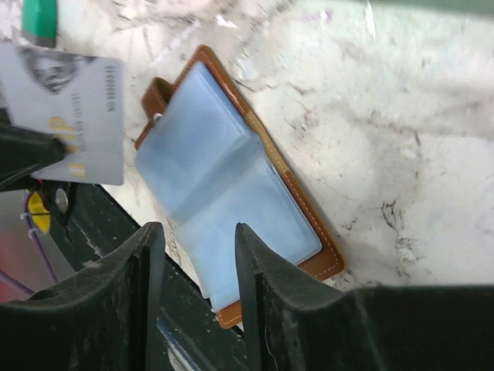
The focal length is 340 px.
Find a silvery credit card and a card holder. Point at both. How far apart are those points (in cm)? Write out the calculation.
Silvery credit card: pixel (62, 86), depth ≈ 15.1 cm
Card holder: pixel (323, 264), depth ≈ 16.6 cm
Offset across the image ≈ 14.9 cm
Depth offset = 16.6 − 15.1 = 1.5 cm
Total distance = √(offset across the image² + depth offset²) = √(14.9² + 1.5²) = 15.0 cm
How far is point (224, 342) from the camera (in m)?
0.242
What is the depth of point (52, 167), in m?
0.188
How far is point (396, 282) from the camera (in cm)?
15.5
